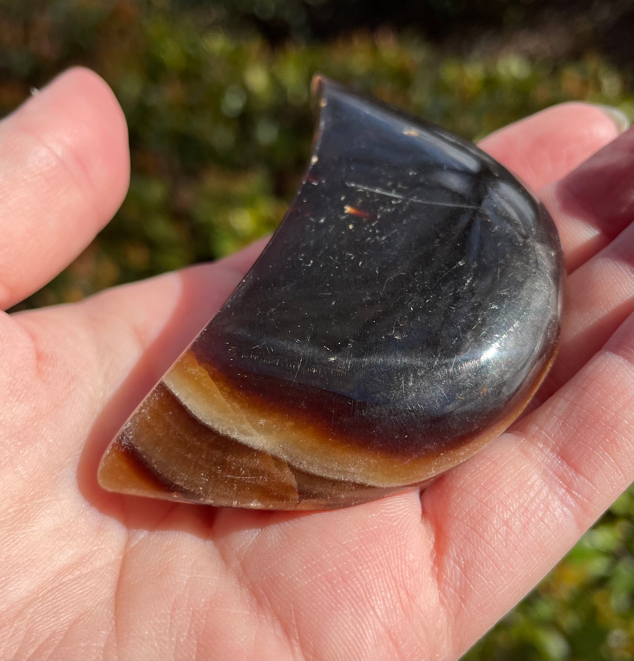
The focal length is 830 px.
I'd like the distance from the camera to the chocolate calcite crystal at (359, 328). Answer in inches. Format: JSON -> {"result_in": 5.0}
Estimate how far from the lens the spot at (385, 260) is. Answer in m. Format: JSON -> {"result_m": 0.134}
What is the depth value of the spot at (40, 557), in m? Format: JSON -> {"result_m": 0.128}
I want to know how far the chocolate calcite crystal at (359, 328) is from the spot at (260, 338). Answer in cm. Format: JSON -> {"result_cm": 1.5}
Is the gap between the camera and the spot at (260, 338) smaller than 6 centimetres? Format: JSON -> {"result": false}
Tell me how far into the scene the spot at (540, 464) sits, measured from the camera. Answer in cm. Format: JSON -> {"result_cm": 13.3}
